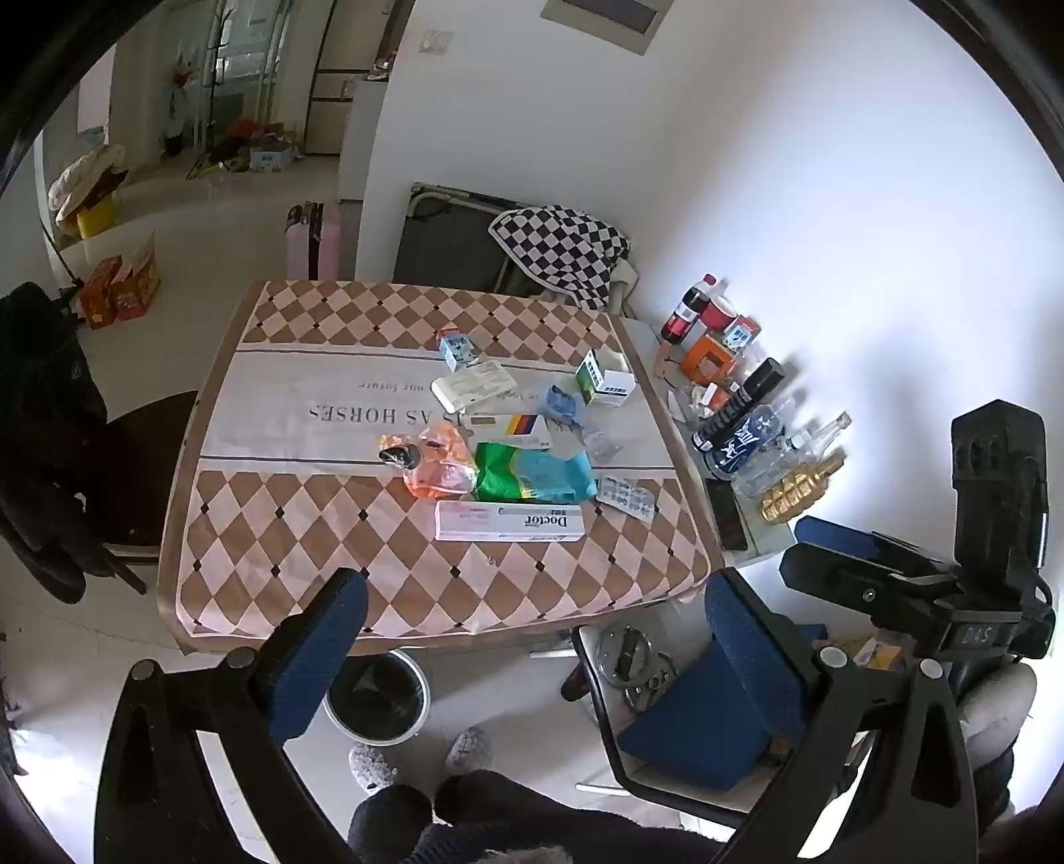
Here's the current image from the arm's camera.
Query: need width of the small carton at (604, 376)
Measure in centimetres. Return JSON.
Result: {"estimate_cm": 11.8}
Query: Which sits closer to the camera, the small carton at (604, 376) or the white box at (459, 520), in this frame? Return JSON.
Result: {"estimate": "white box"}
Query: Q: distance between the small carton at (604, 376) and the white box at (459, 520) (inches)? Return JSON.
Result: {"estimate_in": 15.2}
